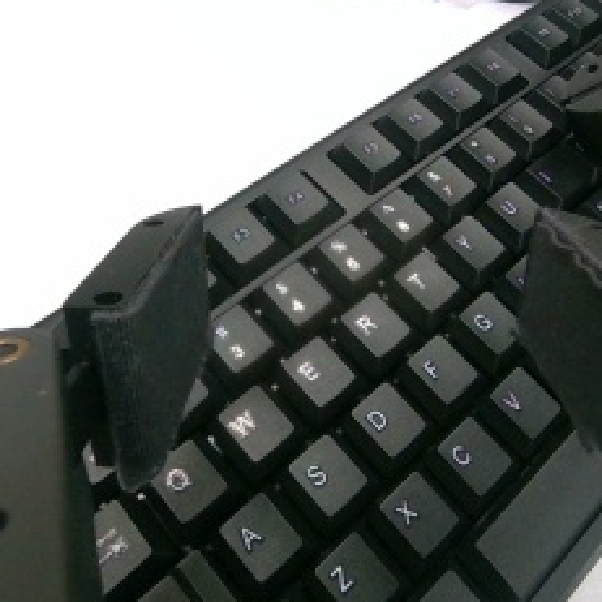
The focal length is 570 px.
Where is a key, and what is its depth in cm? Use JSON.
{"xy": [327, 483], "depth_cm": 12.3}
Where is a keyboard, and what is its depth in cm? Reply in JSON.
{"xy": [379, 483], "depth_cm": 12.7}
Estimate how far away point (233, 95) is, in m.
0.199
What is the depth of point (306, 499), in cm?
12.2
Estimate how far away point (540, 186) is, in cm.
16.5
